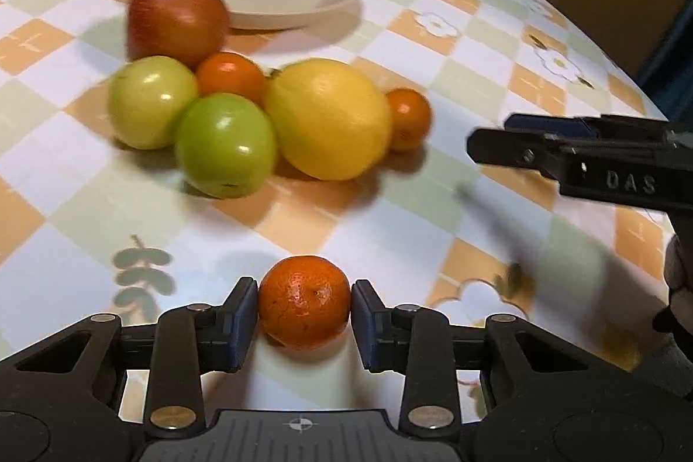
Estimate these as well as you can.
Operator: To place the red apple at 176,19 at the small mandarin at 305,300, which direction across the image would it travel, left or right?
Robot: right
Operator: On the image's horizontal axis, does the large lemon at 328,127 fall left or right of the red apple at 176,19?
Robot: right
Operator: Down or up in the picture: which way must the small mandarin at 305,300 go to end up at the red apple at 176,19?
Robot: up
